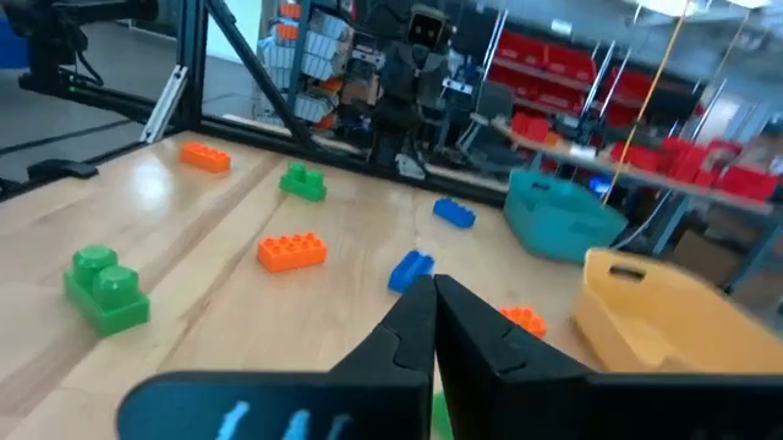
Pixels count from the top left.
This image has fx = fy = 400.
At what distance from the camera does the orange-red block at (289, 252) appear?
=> approximately 386 millimetres
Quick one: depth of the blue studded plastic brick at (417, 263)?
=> approximately 431 millimetres
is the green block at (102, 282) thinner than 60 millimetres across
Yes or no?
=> yes
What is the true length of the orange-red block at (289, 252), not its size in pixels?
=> approximately 68 millimetres
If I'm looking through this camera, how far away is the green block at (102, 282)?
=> approximately 265 millimetres
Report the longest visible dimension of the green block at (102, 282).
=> approximately 67 millimetres
